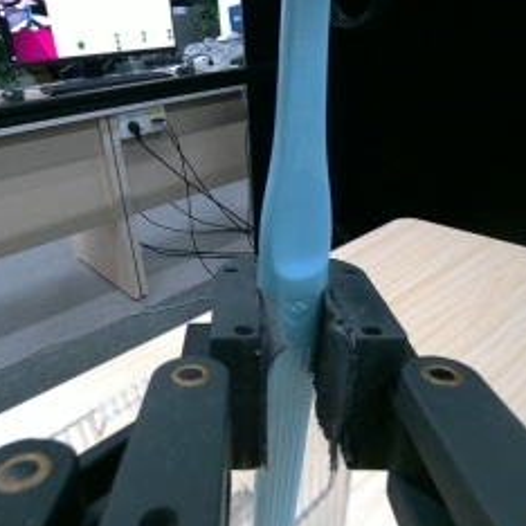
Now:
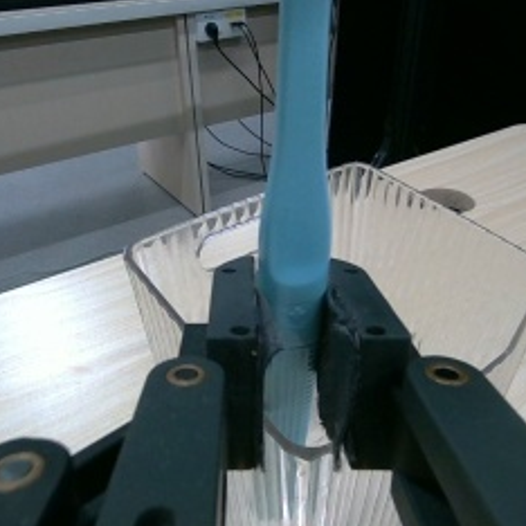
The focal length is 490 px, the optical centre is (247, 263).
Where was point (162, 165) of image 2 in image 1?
[97, 251]
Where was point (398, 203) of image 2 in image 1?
hidden
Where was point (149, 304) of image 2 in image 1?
hidden
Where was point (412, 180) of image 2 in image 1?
hidden
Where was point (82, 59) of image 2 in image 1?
[9, 163]
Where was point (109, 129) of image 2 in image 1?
[40, 225]
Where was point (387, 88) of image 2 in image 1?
hidden
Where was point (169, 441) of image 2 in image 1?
on the gripper
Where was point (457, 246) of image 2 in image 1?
hidden
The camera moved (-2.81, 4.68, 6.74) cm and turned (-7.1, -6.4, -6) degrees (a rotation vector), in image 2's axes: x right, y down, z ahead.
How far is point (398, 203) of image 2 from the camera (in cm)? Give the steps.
In image 1: hidden, so can't triangulate
Depth by eye ≈ 19.3 cm
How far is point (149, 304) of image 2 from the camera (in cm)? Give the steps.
In image 1: hidden, so can't triangulate
Depth by eye ≈ 14.9 cm
